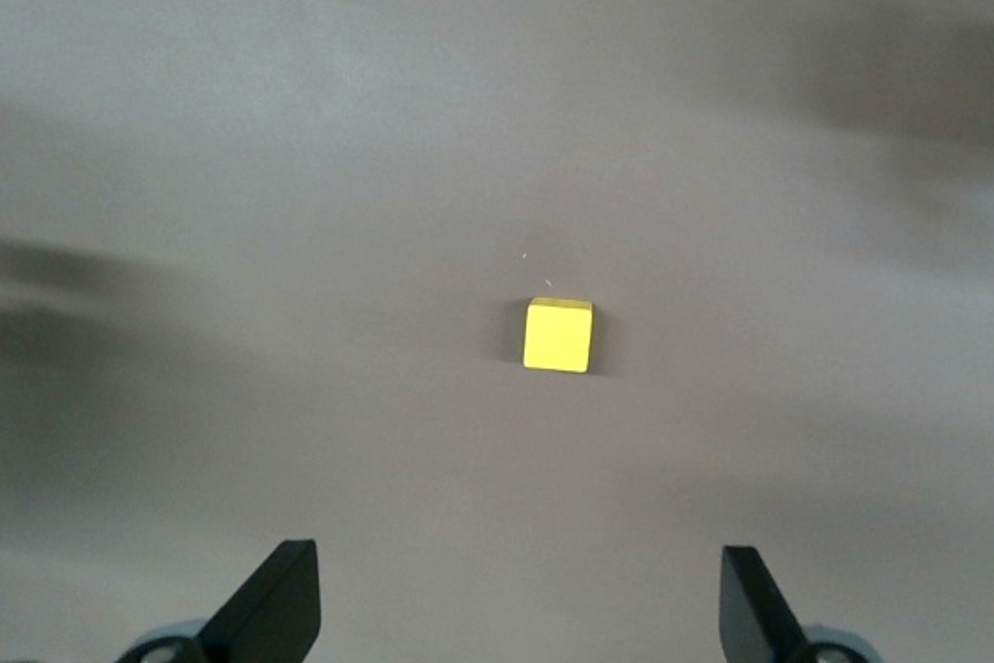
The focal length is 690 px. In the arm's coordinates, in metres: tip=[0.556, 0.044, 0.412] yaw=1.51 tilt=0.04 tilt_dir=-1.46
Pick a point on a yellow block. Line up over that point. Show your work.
Yellow block: pixel (557, 337)
Spot straight below the gripper: (573, 331)
Error right in the picture ≈ -0.013 m
Error up in the picture ≈ -0.005 m
Picture right, in the arm's axes = (cos(yaw), sin(yaw)) = (cos(1.51), sin(1.51)) = (0.061, 0.998)
Picture up, in the arm's axes = (-sin(yaw), cos(yaw)) = (-0.998, 0.061)
Move = error right × picture right + error up × picture up = -0.013 × (0.061, 0.998) + (-0.005) × (-0.998, 0.061) = (0.004, -0.013) m
Goal = tip + move = (0.556, 0.044) + (0.004, -0.013) = (0.560, 0.031) m
Distance to move = √(0.004² + (-0.013)²) = 0.014 m
Lined up before moving (within 0.02 m)? 0.014 < 0.02, so yes
